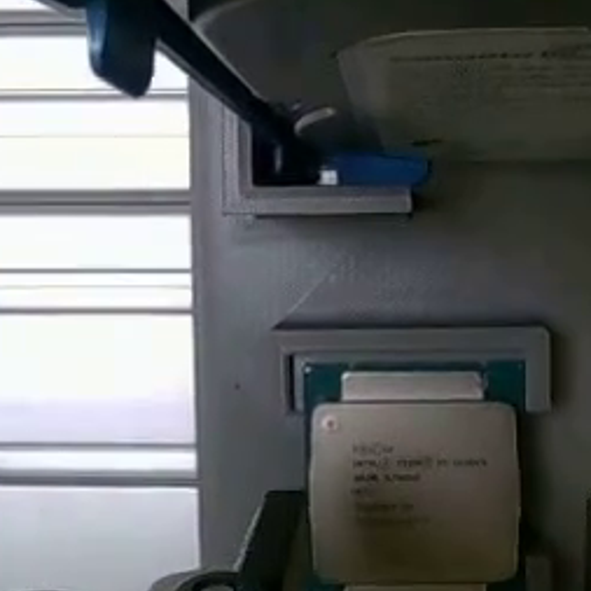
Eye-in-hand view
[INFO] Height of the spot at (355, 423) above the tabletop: 18 mm
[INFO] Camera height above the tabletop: 197 mm
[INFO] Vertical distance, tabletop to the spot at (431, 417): 17 mm
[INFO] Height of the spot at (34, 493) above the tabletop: 0 mm
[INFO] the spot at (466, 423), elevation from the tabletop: 17 mm
